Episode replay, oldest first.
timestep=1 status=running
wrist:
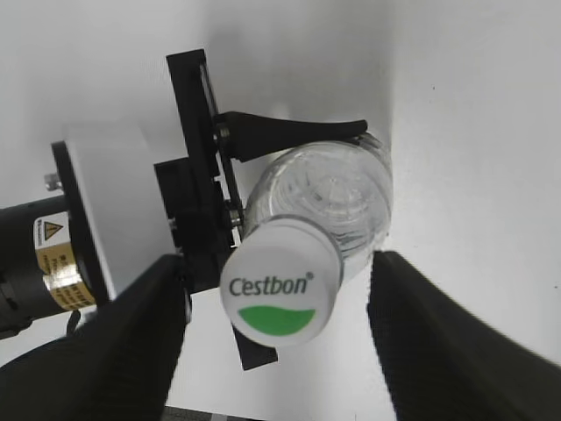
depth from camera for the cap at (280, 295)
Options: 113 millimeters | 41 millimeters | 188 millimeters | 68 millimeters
113 millimeters
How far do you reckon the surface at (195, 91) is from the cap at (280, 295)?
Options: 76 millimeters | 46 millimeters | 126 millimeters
126 millimeters
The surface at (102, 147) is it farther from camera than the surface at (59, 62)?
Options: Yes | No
No
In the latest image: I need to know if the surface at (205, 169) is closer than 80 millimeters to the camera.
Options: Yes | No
No
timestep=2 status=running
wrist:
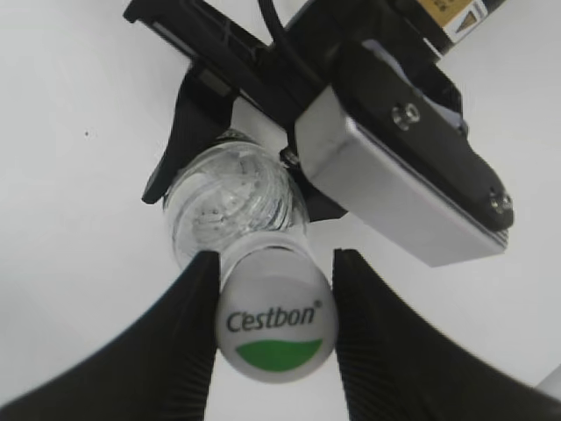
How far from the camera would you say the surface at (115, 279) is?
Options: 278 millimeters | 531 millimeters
278 millimeters
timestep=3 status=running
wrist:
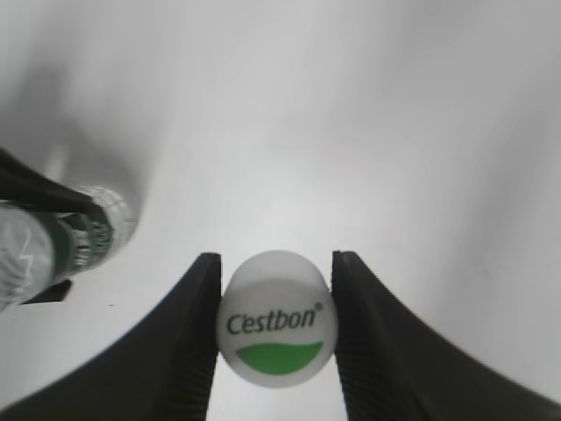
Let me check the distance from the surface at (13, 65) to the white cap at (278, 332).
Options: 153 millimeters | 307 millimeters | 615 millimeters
307 millimeters
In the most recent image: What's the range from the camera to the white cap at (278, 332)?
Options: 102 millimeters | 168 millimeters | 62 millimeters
102 millimeters
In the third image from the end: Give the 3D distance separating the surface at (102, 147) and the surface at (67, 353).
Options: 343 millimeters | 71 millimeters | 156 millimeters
71 millimeters
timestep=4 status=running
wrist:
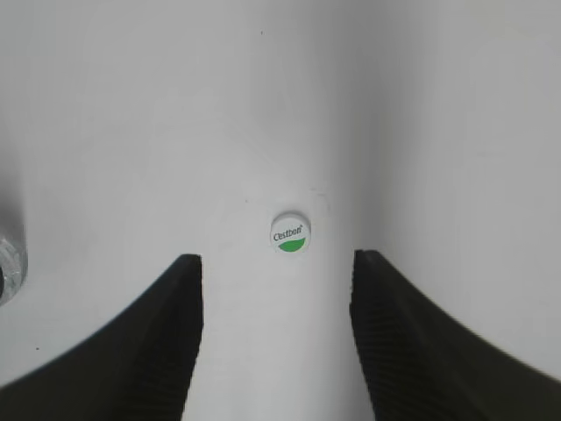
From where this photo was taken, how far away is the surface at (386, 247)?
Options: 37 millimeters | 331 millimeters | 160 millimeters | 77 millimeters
331 millimeters
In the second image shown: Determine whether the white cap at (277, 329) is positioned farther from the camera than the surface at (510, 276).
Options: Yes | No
No
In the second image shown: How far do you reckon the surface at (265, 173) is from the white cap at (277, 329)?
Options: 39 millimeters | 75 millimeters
75 millimeters
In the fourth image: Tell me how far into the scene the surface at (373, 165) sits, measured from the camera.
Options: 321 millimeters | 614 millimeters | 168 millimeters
321 millimeters
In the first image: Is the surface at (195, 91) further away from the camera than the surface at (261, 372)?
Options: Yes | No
No
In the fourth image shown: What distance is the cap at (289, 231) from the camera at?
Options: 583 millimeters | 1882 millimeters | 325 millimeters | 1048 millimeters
325 millimeters
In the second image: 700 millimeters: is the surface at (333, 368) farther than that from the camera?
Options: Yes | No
No
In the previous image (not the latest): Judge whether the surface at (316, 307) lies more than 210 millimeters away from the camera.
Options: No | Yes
No
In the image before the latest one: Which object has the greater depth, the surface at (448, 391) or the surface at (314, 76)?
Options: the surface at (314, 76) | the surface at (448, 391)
the surface at (314, 76)
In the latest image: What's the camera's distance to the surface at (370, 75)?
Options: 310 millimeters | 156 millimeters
310 millimeters
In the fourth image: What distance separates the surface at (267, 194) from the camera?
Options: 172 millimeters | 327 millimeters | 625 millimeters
327 millimeters
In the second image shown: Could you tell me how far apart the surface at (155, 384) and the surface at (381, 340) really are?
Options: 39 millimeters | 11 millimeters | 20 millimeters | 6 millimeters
39 millimeters
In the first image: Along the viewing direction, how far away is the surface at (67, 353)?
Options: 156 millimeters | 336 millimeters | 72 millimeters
72 millimeters
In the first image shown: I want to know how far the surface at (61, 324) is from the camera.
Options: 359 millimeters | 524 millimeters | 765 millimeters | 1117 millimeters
359 millimeters
